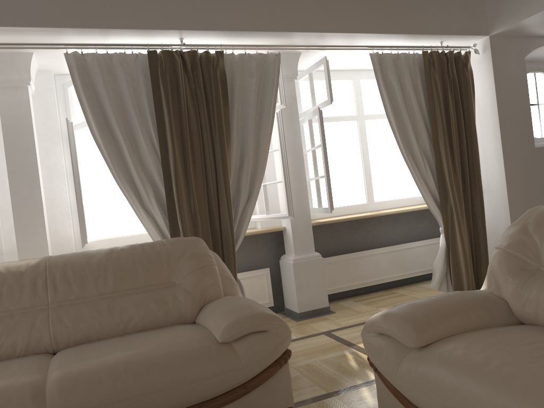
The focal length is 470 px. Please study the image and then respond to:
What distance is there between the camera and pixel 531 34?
4405mm

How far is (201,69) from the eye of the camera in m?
3.47

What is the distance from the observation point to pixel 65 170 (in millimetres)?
3913

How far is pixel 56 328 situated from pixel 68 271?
0.31 meters

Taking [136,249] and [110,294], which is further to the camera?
[136,249]

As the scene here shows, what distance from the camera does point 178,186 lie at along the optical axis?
3256 millimetres

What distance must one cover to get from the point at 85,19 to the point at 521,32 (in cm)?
372

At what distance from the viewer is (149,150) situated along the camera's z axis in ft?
10.9

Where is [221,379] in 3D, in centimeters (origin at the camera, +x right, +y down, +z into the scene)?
(-22, 76, 205)

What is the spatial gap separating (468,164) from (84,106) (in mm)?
3285

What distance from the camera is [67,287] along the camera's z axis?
7.94 feet

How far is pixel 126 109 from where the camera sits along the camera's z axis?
3319 mm

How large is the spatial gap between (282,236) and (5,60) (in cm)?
264

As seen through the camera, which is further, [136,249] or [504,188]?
[504,188]

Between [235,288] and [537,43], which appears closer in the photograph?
[235,288]

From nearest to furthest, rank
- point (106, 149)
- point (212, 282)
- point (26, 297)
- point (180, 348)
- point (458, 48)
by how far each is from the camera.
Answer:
point (180, 348)
point (26, 297)
point (212, 282)
point (106, 149)
point (458, 48)

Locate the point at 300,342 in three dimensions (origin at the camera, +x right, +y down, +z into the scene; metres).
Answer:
(0.21, 1.01, 3.43)

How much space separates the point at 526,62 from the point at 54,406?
504cm

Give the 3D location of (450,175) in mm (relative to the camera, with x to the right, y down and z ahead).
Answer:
(1559, -248, 4109)

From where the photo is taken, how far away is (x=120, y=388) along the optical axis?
1.90 meters

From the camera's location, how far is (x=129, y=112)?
331 cm

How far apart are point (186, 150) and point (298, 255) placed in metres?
1.41

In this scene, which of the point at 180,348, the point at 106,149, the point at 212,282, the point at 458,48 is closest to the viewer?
the point at 180,348
